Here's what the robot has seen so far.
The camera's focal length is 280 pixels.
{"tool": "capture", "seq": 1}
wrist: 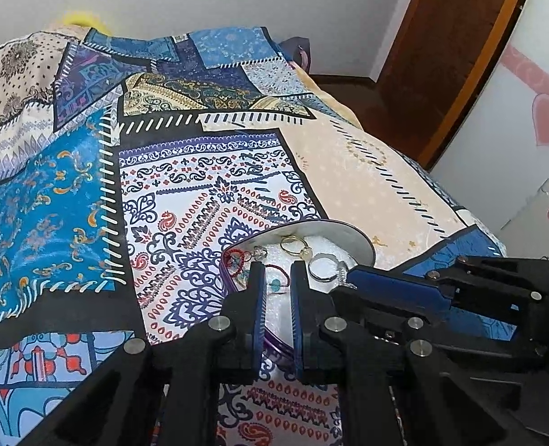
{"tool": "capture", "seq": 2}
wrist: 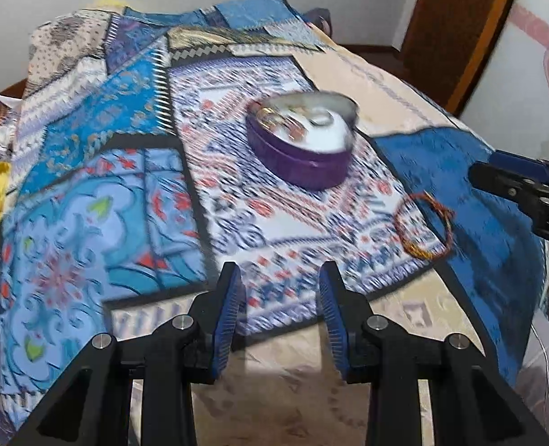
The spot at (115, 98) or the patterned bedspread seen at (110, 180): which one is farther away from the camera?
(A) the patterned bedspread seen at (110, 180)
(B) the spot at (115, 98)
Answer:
B
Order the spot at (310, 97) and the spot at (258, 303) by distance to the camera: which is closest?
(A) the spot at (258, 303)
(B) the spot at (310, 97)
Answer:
A
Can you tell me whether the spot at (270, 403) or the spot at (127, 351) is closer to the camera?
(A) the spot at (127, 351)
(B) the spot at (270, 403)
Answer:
A
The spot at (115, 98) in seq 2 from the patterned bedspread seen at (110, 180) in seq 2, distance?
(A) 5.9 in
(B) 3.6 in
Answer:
A
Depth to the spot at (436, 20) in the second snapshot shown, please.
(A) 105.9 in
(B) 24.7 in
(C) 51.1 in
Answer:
C
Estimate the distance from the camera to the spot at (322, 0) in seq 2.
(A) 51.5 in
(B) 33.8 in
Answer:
A
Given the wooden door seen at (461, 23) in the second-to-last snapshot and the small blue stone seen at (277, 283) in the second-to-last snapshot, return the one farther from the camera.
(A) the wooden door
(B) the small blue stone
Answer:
A
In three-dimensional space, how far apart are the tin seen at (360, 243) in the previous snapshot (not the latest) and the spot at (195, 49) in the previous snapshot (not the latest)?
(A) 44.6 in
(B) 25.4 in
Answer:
B
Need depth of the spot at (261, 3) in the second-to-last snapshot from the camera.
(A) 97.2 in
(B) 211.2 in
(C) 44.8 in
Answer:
C
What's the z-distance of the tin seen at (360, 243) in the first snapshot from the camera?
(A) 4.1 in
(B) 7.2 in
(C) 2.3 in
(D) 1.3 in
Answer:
B
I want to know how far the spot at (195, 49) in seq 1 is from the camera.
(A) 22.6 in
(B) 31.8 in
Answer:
A
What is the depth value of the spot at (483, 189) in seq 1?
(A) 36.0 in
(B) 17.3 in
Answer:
A
